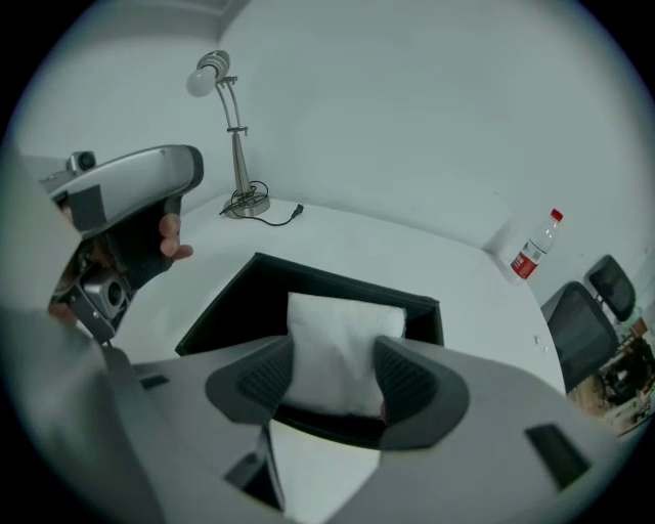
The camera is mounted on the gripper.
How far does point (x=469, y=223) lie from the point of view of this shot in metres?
0.360
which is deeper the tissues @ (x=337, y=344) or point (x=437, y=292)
point (x=437, y=292)
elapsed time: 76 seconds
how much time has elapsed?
76 seconds have elapsed.
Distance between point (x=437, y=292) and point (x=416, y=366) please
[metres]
0.256
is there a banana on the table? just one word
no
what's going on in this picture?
a gripper is holding something white and soft-looking over a black open container on a white table, with a desk lamp and a plastic bottle further back and another gripper held by a hand on the left.
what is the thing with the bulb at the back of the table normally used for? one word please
lighting
